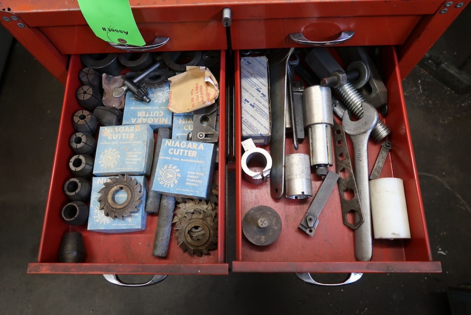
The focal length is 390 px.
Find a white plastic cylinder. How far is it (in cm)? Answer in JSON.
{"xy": [389, 208], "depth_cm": 54.0}
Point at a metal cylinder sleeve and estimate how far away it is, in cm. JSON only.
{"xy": [319, 126], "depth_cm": 58.5}
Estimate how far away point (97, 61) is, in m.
0.624
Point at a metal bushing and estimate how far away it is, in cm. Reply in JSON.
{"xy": [297, 176], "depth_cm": 56.4}
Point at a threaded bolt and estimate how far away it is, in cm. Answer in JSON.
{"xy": [358, 109], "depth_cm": 59.9}
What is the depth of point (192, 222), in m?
0.572
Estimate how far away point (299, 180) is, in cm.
56.3
